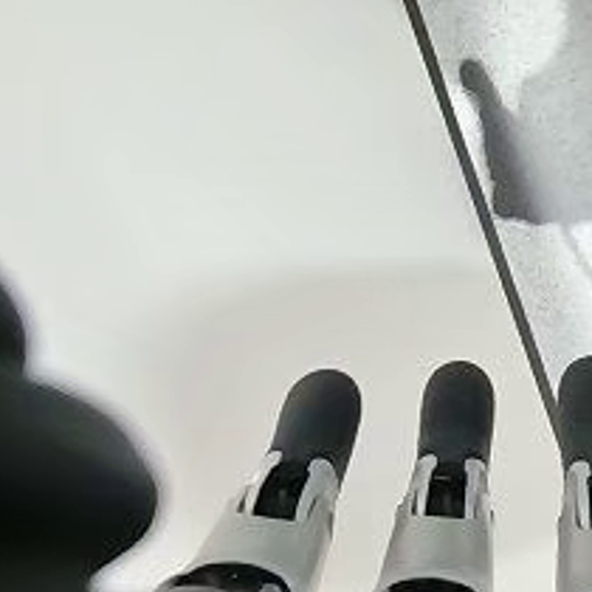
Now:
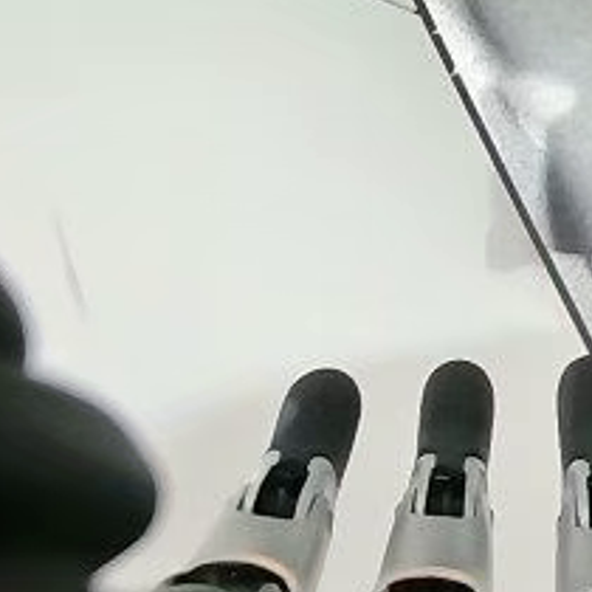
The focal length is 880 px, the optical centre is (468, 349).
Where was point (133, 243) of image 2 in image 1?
[42, 112]
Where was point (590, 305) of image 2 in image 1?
[519, 260]
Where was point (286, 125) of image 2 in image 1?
[223, 25]
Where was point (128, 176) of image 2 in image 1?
[45, 44]
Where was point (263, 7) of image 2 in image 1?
out of view
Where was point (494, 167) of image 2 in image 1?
[440, 108]
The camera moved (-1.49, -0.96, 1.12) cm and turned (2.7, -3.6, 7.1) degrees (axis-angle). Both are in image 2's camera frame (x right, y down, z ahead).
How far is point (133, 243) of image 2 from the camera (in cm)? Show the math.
Match in image 1: (42, 112)
Lens distortion: too large to triangulate
Estimated depth ≈ 23.6 cm
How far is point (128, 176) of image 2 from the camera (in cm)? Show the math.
Match in image 1: (45, 44)
Lens distortion: too large to triangulate
Estimated depth ≈ 24.6 cm
